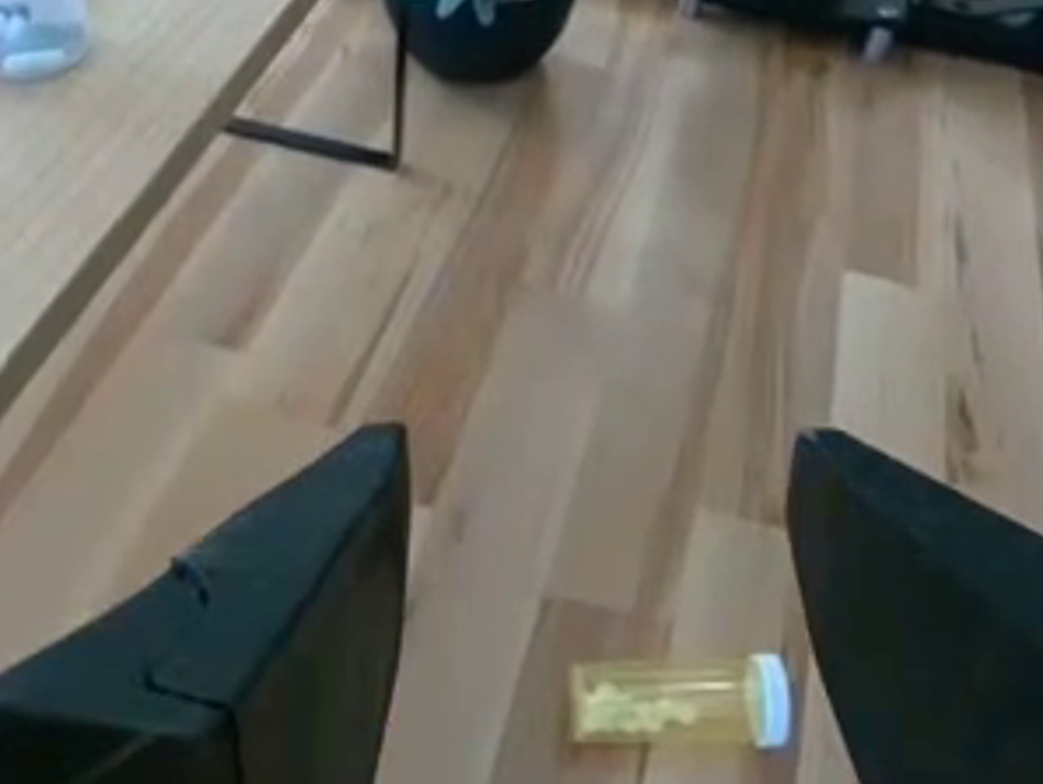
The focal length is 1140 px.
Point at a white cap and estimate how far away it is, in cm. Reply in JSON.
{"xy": [764, 673], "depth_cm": 34.1}
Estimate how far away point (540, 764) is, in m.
0.338
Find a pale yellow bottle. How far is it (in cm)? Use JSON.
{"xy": [645, 701], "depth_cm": 35.2}
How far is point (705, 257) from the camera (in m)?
0.506
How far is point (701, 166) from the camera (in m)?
0.553
